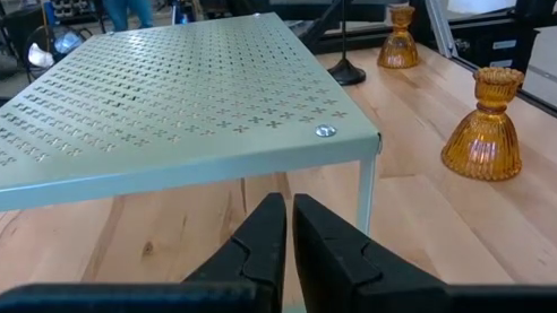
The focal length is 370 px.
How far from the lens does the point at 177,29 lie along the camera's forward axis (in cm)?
37.2

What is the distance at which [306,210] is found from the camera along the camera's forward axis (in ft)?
0.308

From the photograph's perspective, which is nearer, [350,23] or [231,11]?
[231,11]

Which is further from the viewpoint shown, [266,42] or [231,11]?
[231,11]

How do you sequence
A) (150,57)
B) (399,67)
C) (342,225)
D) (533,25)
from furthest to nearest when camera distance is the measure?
1. (533,25)
2. (399,67)
3. (150,57)
4. (342,225)

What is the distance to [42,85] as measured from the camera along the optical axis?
260 millimetres

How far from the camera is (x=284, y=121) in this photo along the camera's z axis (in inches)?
7.10

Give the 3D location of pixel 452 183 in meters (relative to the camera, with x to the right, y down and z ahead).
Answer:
(0.161, 0.025, 0.352)

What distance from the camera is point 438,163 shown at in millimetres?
383

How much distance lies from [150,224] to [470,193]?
0.290 meters

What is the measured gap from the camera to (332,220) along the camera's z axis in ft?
0.284

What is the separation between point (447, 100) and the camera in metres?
0.496

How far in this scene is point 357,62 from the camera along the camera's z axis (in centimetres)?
65.1

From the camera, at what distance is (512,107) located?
18.41 inches

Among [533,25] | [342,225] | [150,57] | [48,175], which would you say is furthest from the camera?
[533,25]

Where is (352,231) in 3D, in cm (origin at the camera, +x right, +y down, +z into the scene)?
(1.6, 1.6, 8.1)

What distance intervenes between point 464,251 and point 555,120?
254 mm

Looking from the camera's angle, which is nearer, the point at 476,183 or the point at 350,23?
the point at 476,183

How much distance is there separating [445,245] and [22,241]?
0.360 m

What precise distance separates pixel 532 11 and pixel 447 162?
22.31 inches

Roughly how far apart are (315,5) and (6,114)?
787mm

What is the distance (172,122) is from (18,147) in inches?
3.16

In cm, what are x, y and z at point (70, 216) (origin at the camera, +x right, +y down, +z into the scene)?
(-20.0, 5.8, 34.1)
